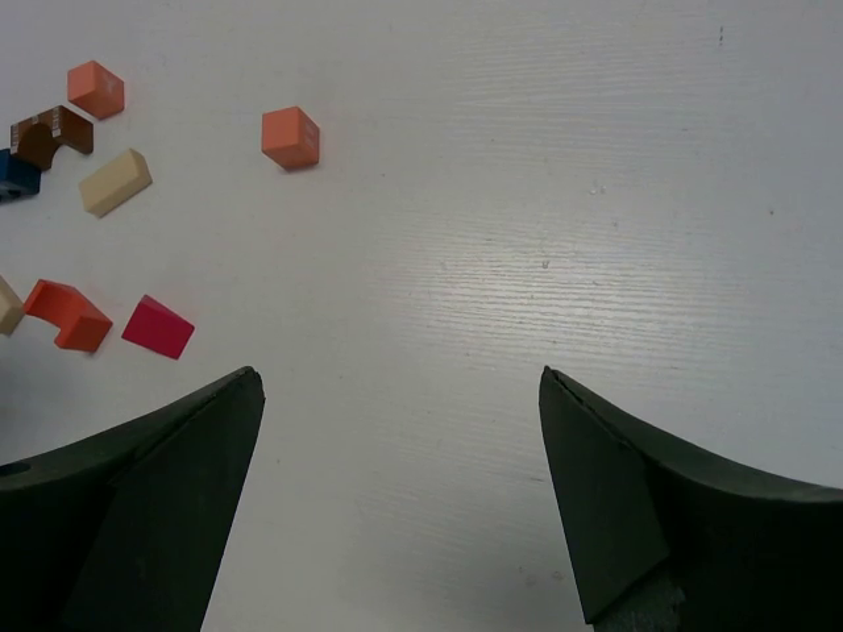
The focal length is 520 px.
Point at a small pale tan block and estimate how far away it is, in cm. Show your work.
Position in the image: (121, 178)
Opposite edges: (83, 204), (145, 162)
Size in pixels = √((145 - 83)² + (204 - 162)²) = 75 px
Actual size ≈ 6.3 cm
Distance = focal length × actual size / size in pixels = 520 × 6.3 / 75 = 43.7 cm
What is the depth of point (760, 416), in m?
0.27
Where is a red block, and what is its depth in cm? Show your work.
Position in the image: (156, 328)
Opposite edges: (132, 315), (186, 344)
Size in pixels = √((186 - 132)² + (344 - 315)²) = 61 px
Actual size ≈ 4.2 cm
Distance = focal length × actual size / size in pixels = 520 × 4.2 / 61 = 35.8 cm
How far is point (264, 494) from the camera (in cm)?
35.0
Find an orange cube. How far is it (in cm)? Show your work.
Position in the image: (287, 134)
Opposite edges: (291, 108), (291, 169)
Size in pixels = 169 - 108 = 61 px
Actual size ≈ 4.2 cm
Distance = focal length × actual size / size in pixels = 520 × 4.2 / 61 = 35.8 cm
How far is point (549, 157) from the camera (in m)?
0.33
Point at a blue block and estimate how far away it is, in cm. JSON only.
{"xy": [19, 177], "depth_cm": 44.6}
